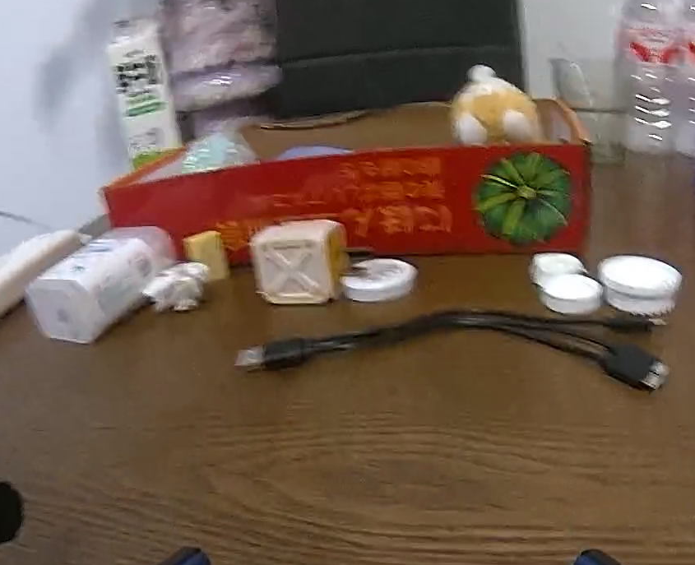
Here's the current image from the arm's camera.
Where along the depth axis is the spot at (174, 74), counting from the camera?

About 25.6 inches

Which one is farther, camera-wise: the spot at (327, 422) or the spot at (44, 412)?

The spot at (44, 412)

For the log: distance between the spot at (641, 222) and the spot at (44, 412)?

About 15.4 inches

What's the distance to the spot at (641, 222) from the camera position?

About 15.5 inches

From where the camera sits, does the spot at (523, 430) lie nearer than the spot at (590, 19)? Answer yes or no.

Yes

